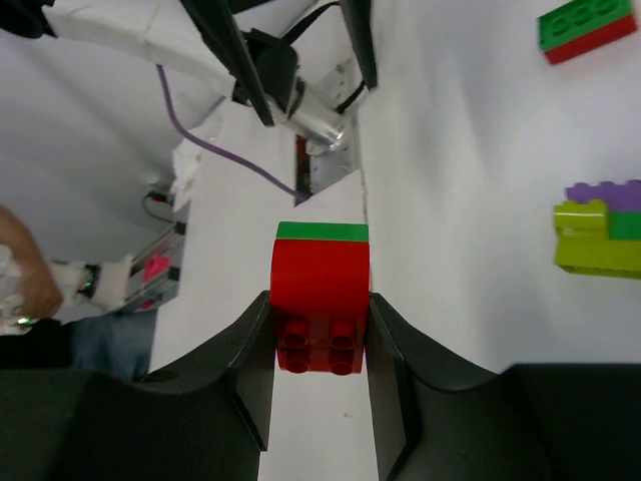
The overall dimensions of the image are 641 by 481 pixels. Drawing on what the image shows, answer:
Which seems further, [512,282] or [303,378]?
[303,378]

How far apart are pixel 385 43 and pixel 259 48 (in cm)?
18.8

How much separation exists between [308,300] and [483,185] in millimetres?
295

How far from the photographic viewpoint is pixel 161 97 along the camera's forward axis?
1.000m

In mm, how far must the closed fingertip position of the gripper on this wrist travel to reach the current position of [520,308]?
229

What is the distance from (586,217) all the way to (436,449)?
0.835ft

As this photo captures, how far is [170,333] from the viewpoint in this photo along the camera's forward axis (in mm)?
781

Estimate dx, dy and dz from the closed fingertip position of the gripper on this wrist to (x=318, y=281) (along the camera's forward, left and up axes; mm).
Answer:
(-23, 0, 10)

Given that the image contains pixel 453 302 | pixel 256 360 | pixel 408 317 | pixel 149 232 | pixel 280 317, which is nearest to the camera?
pixel 256 360

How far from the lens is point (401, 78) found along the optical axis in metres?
0.496

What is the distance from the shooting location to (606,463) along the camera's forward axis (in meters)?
0.030

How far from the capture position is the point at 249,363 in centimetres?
9.0

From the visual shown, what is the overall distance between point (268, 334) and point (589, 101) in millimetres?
337

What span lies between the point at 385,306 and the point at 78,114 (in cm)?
120.9

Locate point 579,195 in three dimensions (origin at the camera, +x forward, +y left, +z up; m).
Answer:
(0.274, -0.177, 0.035)

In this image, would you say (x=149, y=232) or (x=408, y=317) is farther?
(x=149, y=232)

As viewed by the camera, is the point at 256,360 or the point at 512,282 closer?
the point at 256,360

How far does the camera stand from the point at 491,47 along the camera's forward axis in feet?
1.332

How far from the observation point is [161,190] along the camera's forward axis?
1.301 metres

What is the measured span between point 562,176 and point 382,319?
280mm

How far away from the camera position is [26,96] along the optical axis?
983 millimetres

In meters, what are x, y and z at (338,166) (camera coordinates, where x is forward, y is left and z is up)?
(0.528, -0.014, 0.105)

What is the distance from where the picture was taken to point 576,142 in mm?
317

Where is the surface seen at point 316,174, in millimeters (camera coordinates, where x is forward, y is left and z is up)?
(558, 15, 100)

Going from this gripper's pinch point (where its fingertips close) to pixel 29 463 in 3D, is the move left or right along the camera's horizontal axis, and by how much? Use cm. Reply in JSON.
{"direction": "left", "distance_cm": 2.0}

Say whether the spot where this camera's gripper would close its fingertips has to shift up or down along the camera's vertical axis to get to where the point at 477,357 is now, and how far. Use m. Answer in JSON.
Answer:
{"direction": "down", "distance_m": 0.072}

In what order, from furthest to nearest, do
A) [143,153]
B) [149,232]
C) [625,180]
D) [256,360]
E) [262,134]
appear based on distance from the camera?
[149,232]
[143,153]
[262,134]
[625,180]
[256,360]
